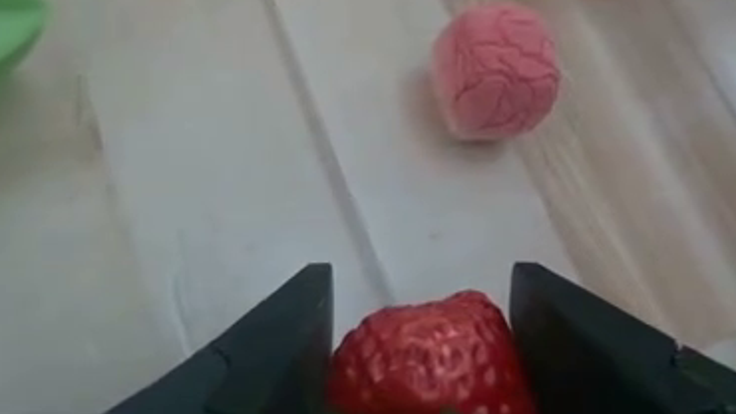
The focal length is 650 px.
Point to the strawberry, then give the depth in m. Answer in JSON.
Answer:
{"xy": [434, 381], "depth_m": 0.086}

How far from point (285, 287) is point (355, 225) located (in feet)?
0.125

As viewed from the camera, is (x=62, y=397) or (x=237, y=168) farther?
(x=237, y=168)

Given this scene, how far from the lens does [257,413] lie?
0.200 feet

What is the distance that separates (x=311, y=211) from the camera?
129mm

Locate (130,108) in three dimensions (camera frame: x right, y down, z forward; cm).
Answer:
(-4.6, -1.9, 12.5)

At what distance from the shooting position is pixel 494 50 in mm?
129

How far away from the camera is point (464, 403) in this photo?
0.280ft

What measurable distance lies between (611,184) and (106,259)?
0.377 feet

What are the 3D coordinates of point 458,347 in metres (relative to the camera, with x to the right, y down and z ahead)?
(0.012, 0.019, 0.089)

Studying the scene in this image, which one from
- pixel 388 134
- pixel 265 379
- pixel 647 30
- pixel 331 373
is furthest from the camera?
pixel 647 30

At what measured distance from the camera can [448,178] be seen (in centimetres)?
14.3

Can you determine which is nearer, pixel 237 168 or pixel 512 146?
pixel 237 168

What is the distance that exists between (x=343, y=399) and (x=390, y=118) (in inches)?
2.82

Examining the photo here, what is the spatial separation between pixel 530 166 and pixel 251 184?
0.066 m

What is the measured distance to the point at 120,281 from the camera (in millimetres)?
112

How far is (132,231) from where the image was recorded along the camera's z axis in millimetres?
116

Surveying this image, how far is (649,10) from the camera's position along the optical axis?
7.45 inches
